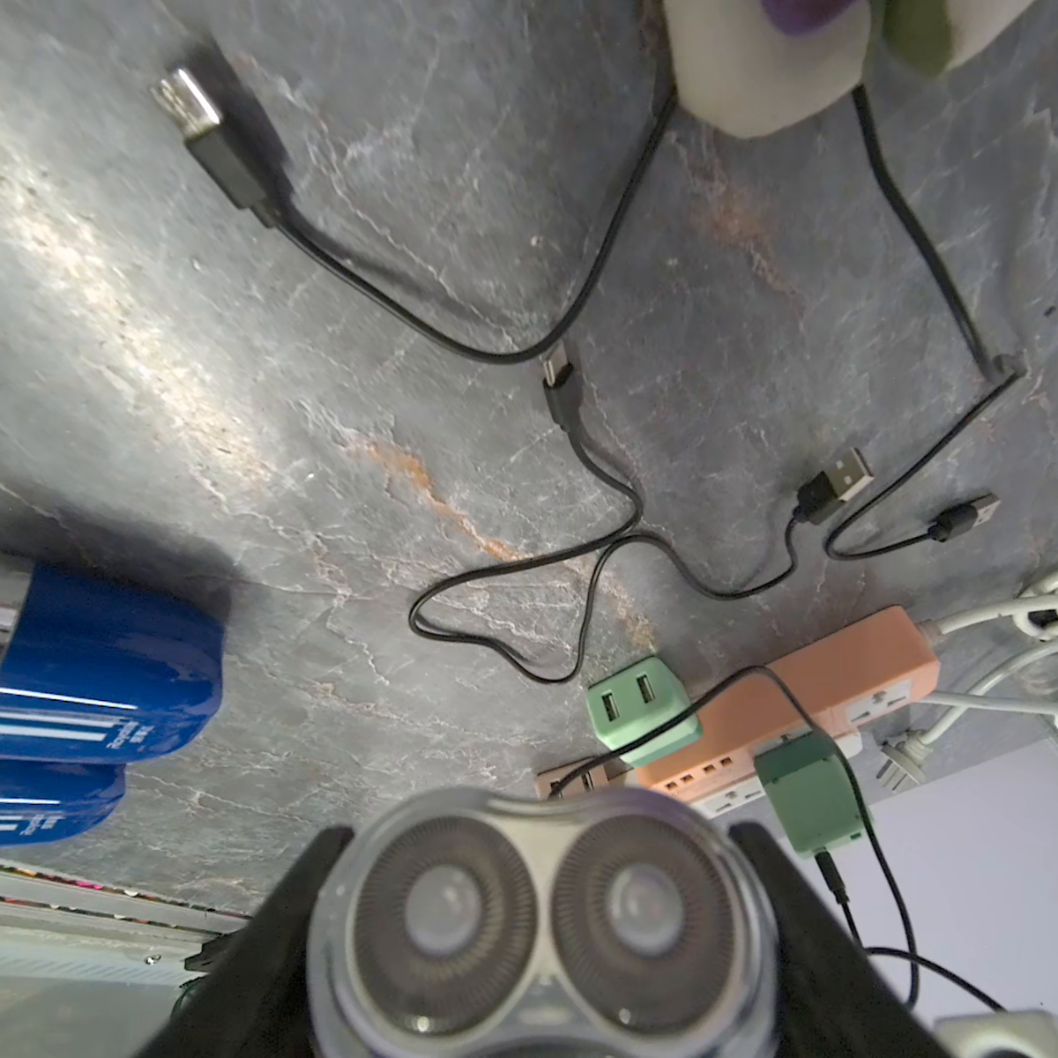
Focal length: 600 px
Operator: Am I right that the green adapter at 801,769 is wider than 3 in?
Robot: No.
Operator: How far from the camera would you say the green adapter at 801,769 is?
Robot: 30.1 cm.
